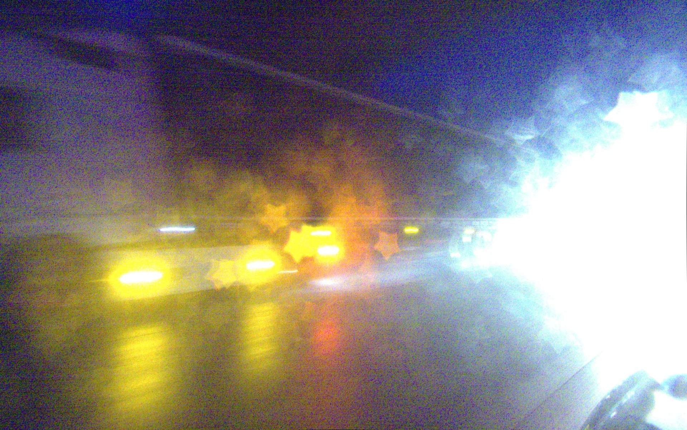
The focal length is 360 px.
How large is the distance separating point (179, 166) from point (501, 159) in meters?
10.5

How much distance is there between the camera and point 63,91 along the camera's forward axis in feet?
15.0

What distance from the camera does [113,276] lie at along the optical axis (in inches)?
190

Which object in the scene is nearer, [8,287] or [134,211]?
[8,287]

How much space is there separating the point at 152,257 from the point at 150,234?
32cm

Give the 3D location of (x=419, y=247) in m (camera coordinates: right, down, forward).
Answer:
(2.12, 0.92, 9.30)

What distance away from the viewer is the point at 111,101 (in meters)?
4.91

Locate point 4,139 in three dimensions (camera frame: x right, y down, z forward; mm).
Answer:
(-3961, -808, 4200)

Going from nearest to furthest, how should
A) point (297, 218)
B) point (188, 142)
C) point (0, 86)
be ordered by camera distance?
point (0, 86) → point (188, 142) → point (297, 218)

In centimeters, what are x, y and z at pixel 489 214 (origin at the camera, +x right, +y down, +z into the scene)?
(501, 11, 1181)

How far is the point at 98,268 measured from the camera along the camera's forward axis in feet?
15.8

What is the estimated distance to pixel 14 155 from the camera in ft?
13.5

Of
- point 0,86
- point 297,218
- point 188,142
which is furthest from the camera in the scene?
point 297,218

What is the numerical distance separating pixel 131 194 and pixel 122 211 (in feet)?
0.84

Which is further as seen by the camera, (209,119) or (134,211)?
(209,119)

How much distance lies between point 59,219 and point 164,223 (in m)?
1.24

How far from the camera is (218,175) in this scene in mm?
5808

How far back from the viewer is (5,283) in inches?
164

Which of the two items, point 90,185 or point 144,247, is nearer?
point 90,185

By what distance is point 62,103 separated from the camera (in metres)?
4.57

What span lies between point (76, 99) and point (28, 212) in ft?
4.92

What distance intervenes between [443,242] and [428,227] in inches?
21.2

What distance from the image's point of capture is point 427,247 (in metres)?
9.45
